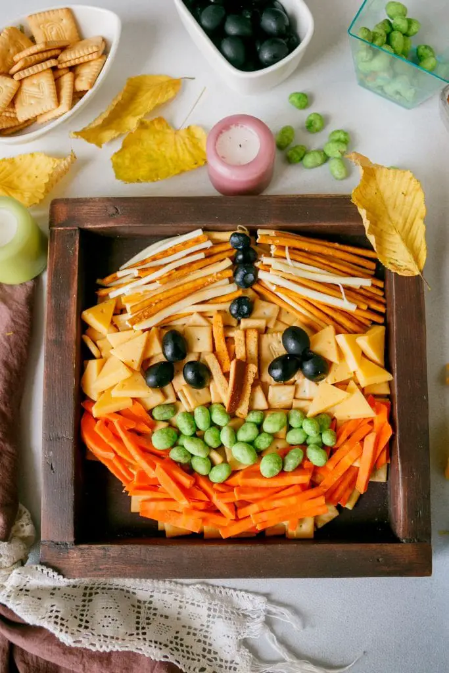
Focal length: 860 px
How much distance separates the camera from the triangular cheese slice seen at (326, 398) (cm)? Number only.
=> 62.5
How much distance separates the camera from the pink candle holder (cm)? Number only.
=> 63.7
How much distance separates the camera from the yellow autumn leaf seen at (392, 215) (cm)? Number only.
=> 63.7
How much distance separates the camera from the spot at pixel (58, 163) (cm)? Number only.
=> 66.3
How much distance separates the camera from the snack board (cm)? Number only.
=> 63.7
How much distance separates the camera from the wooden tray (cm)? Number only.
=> 65.2
